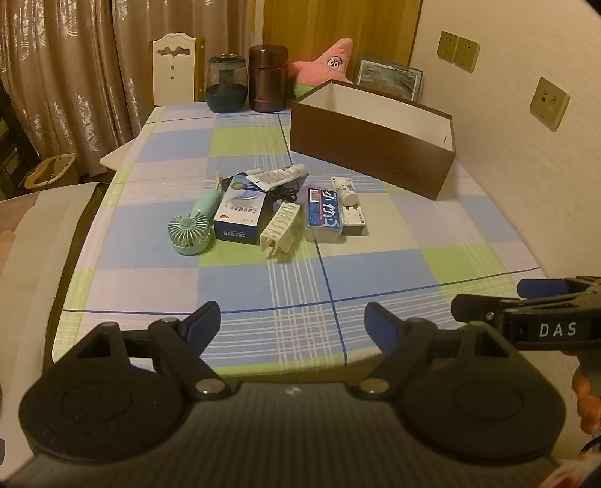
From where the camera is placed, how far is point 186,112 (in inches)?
28.73

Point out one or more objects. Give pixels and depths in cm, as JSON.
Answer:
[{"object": "mint hand fan", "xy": [189, 229], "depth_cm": 37.9}, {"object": "blue pack", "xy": [323, 214], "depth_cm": 41.7}, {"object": "open brown box", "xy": [371, 149], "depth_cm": 51.6}, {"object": "checked tablecloth", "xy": [300, 285], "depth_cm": 37.4}, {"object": "brown canister", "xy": [269, 78], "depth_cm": 67.8}, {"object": "white bottle", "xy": [346, 189], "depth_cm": 43.7}]

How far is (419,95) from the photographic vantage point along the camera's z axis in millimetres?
772

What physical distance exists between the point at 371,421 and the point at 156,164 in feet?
2.02

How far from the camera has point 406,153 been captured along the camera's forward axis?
0.48 m

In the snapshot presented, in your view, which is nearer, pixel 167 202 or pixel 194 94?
pixel 167 202

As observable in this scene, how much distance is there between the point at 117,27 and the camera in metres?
1.01

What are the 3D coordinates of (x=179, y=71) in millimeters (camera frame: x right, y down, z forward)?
(-529, -779, 1065)

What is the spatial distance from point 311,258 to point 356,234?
3.49 inches

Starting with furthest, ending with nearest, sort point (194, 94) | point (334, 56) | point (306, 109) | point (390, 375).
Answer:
point (194, 94)
point (334, 56)
point (306, 109)
point (390, 375)

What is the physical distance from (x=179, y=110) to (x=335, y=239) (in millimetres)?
645

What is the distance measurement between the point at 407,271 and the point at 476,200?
12.72 inches

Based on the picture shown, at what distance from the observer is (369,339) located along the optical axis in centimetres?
32.3

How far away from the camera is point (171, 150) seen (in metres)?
0.58

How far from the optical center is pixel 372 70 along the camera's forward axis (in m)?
0.74

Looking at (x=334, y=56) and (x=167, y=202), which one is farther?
(x=334, y=56)

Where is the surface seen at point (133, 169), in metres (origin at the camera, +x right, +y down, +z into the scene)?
(-0.344, -0.150, 0.527)

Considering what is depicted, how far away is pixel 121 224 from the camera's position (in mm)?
419
